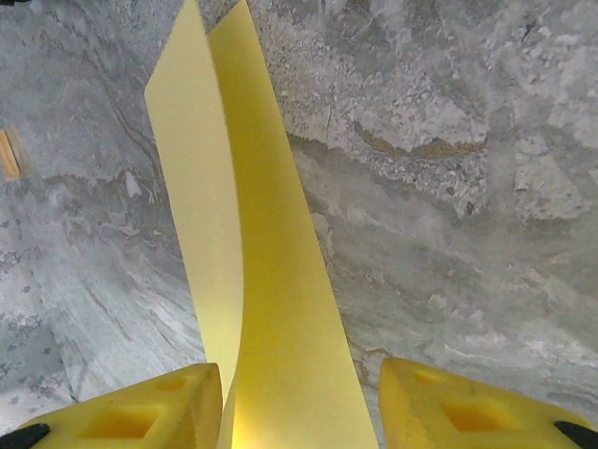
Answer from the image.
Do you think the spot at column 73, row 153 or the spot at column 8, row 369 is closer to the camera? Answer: The spot at column 73, row 153
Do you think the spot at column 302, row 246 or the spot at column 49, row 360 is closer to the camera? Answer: The spot at column 302, row 246
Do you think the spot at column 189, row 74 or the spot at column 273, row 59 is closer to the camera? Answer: The spot at column 273, row 59
